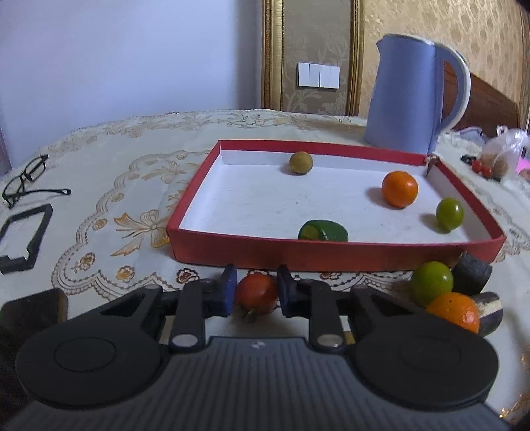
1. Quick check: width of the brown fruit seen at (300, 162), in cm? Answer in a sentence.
The real-world width of the brown fruit seen at (300, 162) is close to 3.0 centimetres.
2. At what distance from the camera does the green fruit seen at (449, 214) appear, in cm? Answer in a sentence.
Measured from the camera, the green fruit seen at (449, 214) is 19.9 centimetres away.
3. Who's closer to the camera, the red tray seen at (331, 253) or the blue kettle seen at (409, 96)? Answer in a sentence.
Out of the red tray seen at (331, 253) and the blue kettle seen at (409, 96), closest to the camera is the red tray.
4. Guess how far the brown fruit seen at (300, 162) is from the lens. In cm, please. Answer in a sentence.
Measured from the camera, the brown fruit seen at (300, 162) is 28.9 centimetres away.
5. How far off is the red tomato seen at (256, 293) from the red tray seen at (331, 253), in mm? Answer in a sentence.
The direct distance between the red tray seen at (331, 253) and the red tomato seen at (256, 293) works out to 63 millimetres.
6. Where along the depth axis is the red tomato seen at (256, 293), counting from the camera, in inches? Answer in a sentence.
The range from the camera to the red tomato seen at (256, 293) is 4.9 inches.
